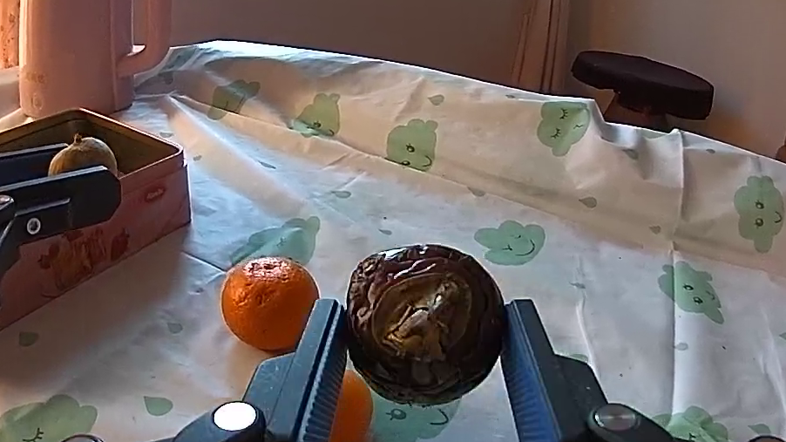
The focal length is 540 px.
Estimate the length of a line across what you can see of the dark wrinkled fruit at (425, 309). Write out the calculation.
Physical size ≈ 3.6 cm
Edge pixels: (425, 244), (425, 406)
Apparent size = 406 - 244 = 162 px
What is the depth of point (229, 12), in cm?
133.0
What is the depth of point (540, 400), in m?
0.081
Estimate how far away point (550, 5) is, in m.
2.264
